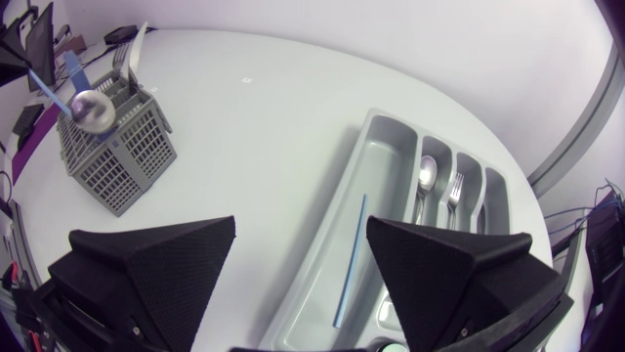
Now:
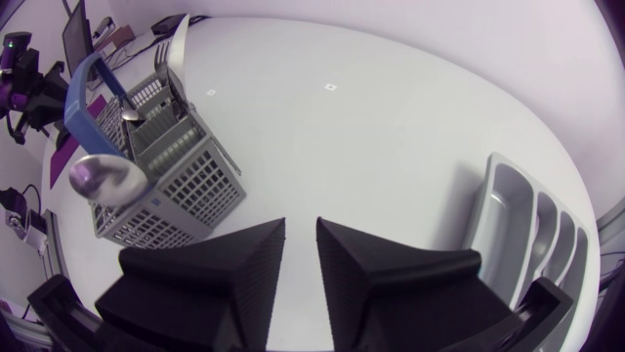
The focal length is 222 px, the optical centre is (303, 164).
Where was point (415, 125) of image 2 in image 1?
[312, 103]
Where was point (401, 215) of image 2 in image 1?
[295, 162]
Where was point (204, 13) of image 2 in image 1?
[152, 25]
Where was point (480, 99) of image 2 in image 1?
[381, 82]
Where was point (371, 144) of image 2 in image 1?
[273, 117]
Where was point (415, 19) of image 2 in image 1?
[327, 24]
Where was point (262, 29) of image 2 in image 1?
[200, 39]
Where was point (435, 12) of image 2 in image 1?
[344, 16]
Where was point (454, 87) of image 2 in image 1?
[356, 75]
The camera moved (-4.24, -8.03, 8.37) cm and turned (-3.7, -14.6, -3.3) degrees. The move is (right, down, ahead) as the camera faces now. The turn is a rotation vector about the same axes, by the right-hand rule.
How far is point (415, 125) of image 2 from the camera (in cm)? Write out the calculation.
Match in image 1: (312, 103)
Lens distortion: too large to triangulate
Estimated depth ≈ 30.3 cm
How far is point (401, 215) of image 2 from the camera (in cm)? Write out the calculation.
Match in image 1: (295, 162)
Lens distortion: too large to triangulate
Estimated depth ≈ 23.4 cm
